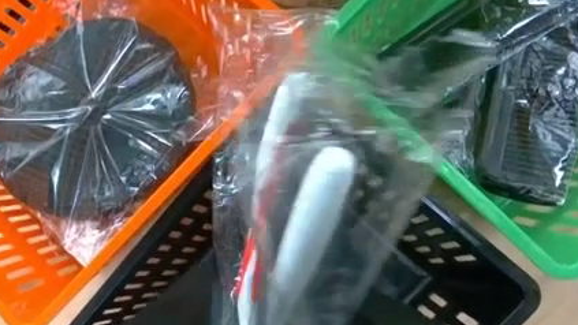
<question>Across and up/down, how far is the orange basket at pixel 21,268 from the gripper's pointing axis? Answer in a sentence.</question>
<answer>The gripper should go 9.7 cm left and 3.0 cm down.</answer>
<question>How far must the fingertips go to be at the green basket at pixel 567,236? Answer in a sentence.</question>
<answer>Distance is 10.7 cm.</answer>
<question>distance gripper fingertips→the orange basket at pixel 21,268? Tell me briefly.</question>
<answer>12.4 cm from the fingertips.</answer>
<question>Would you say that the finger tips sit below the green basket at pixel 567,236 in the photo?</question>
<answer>Yes.</answer>
